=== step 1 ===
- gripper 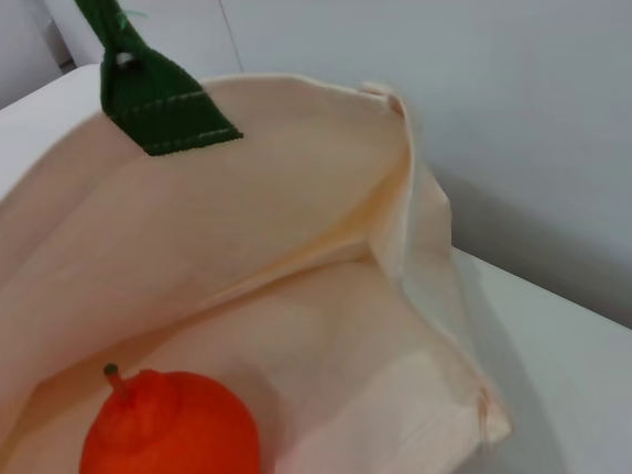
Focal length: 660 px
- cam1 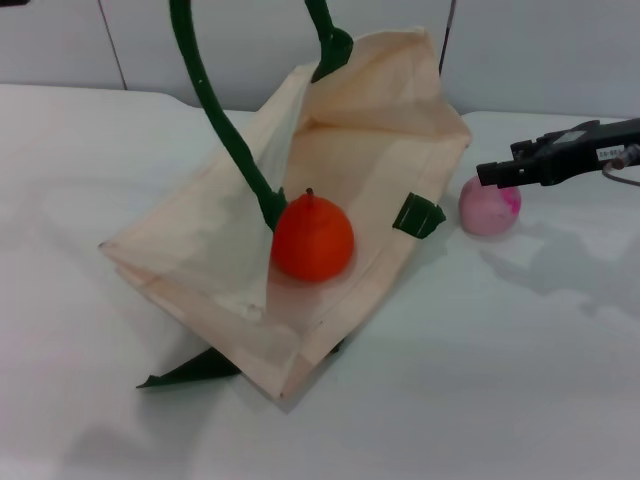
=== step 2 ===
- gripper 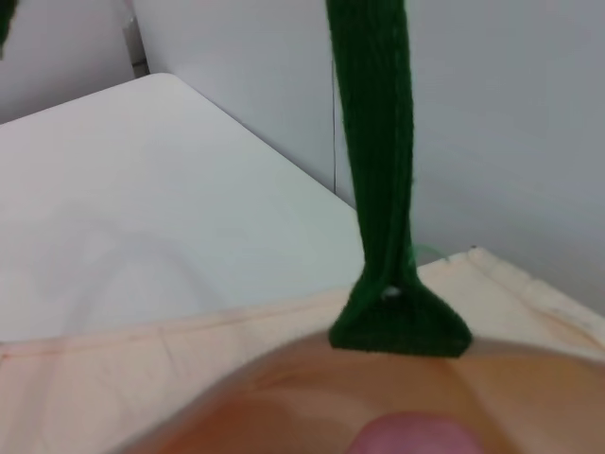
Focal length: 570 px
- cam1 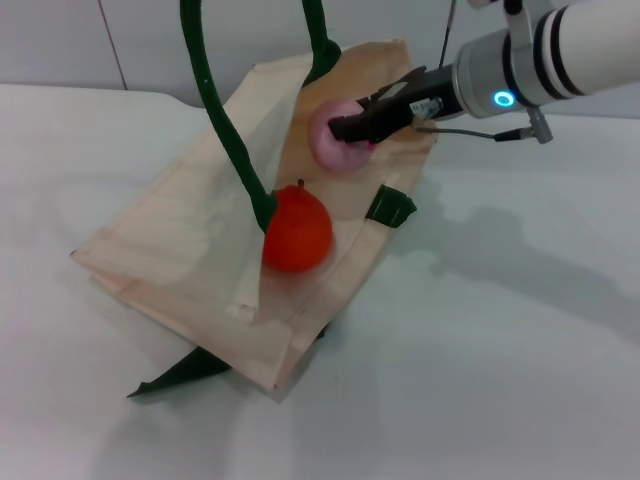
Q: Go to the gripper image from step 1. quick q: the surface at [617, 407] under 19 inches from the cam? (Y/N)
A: Y.
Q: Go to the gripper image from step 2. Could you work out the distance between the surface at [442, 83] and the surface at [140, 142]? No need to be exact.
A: 13 inches.
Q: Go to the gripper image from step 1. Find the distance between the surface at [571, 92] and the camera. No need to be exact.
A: 13 inches.
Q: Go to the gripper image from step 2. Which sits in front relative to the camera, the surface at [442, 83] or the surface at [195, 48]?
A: The surface at [442, 83].
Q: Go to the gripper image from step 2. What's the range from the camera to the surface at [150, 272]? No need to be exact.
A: 17 inches.
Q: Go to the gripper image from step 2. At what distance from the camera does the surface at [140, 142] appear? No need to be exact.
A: 23 inches.
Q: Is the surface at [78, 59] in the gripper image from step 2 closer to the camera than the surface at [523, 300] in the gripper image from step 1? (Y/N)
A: N.
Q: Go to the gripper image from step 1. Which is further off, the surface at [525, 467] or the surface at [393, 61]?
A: The surface at [393, 61].
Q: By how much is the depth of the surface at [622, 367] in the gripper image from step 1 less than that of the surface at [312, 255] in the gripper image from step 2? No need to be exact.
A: 4 inches.
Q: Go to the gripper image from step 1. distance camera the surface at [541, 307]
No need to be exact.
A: 15 inches.
